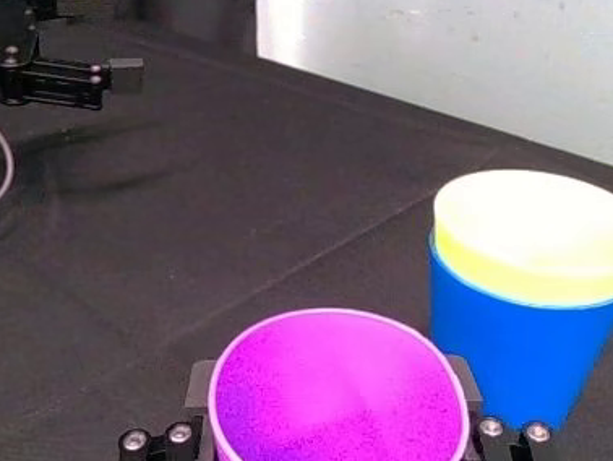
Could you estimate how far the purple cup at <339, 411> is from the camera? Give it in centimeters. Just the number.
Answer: 18.7
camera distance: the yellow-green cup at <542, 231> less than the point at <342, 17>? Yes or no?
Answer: Yes.
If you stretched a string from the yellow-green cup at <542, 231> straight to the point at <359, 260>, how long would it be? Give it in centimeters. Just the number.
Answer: 16.6
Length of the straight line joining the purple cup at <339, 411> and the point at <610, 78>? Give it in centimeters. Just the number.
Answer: 63.1
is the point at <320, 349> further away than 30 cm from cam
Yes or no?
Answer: No.
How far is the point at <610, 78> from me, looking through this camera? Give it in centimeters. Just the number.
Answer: 69.1
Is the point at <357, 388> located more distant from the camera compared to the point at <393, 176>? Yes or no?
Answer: No.
